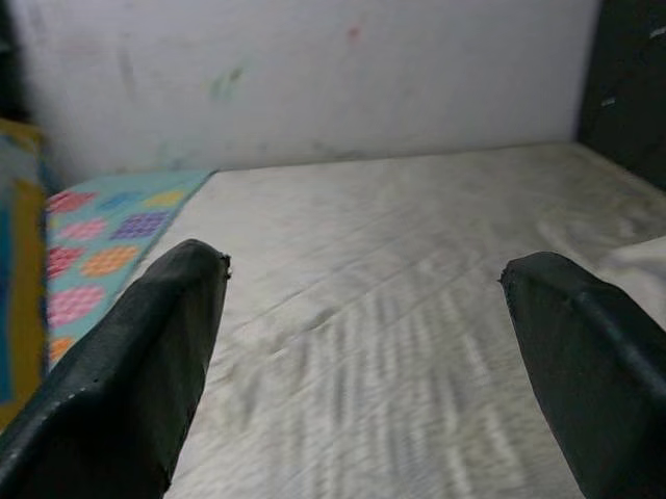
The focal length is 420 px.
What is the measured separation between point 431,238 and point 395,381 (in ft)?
1.356

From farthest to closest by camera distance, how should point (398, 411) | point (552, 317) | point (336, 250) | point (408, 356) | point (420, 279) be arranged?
1. point (336, 250)
2. point (420, 279)
3. point (408, 356)
4. point (398, 411)
5. point (552, 317)

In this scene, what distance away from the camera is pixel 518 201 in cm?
105.9

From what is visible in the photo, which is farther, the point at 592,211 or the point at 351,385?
the point at 592,211

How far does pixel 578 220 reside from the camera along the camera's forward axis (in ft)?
3.135

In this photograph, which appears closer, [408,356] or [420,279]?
[408,356]

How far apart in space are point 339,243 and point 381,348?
34.0 centimetres

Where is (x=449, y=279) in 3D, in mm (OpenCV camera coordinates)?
(223, 64, 815)

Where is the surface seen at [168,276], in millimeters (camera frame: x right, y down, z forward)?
(-30, 6, 77)

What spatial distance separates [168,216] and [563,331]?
3.992 feet

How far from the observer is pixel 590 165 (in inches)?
47.31

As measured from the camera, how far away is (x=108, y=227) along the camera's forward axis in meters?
1.151

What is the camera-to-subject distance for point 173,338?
71mm

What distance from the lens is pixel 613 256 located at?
0.764m

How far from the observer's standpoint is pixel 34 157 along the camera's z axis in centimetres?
28.2

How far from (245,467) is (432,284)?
1.493ft

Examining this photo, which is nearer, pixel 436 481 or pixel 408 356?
pixel 436 481

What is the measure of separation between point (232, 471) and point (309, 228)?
61.5cm

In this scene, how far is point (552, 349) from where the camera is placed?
3.18 inches

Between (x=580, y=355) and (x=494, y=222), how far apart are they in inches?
38.14

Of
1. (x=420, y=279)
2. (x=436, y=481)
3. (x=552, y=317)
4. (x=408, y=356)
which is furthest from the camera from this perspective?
(x=420, y=279)

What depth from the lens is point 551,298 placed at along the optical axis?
80mm

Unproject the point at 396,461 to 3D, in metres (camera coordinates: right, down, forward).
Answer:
(0.077, 0.260, 0.511)
